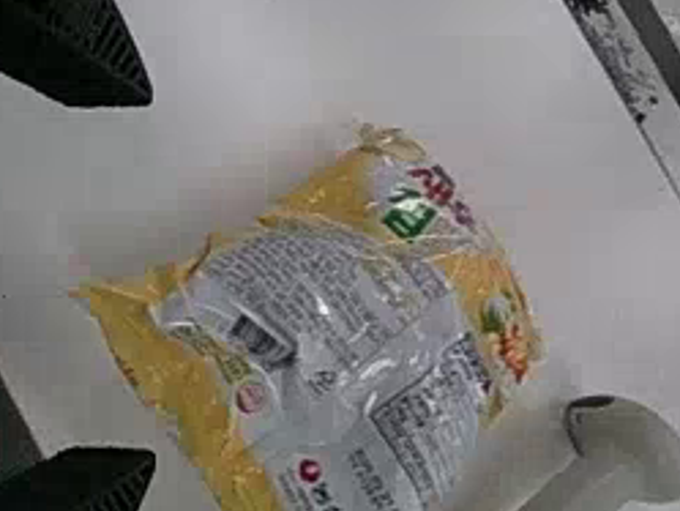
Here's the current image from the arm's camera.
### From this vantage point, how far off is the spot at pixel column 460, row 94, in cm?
roughly 46.8 cm

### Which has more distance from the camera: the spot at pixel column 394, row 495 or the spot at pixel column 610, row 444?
the spot at pixel column 610, row 444

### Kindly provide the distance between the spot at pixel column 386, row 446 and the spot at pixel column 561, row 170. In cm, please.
roughly 34.6 cm

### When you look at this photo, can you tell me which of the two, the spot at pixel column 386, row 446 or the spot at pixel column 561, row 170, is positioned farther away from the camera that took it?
the spot at pixel column 561, row 170

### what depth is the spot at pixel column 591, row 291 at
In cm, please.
roughly 46.0 cm

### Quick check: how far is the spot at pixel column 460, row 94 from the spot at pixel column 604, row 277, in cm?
roughly 19.1 cm

